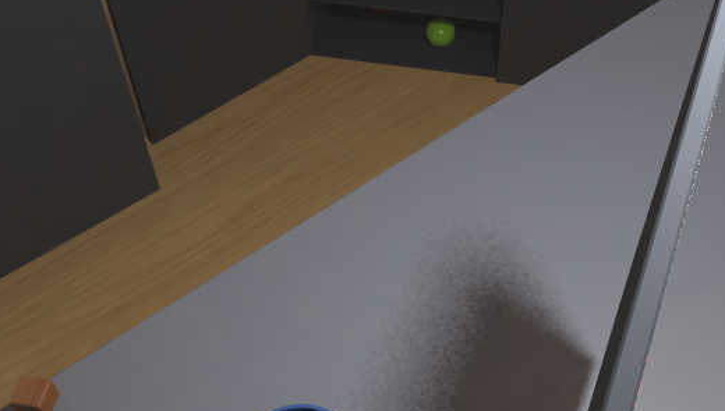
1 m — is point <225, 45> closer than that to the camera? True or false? false
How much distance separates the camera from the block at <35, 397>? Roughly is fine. about 0.8 m
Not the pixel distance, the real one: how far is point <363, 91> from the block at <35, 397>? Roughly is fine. about 1.3 m
